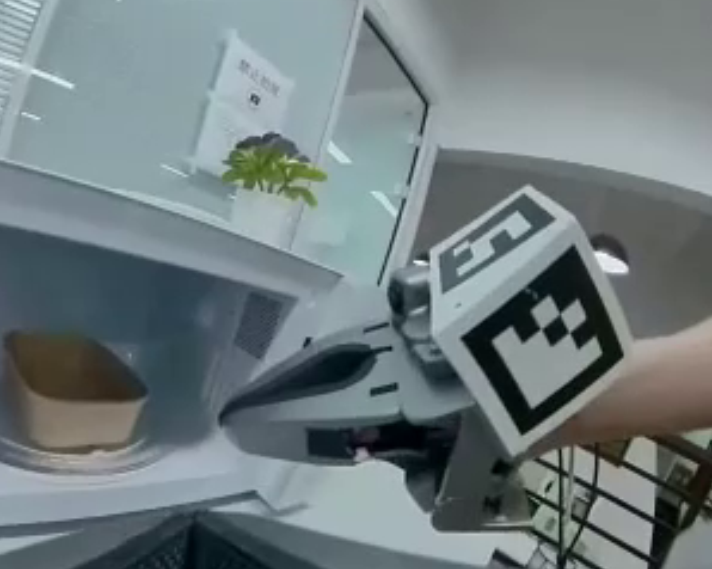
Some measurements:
In this photo, of point (142, 366) and point (309, 123), the one closer to the camera is point (142, 366).
The estimated depth of point (161, 335) from the camera is 42 cm.
Of point (180, 476) and point (381, 68), the lower depth value goes to point (180, 476).
Straight-line distance, point (142, 366) to point (180, 476): 24 cm.
As the crow flies, point (381, 68) to point (161, 335) is 206 cm.
Measured from the camera, the closer of point (371, 388) and point (237, 376) is point (371, 388).
The direct distance between point (371, 388) and point (309, 123) works out to 146 cm.
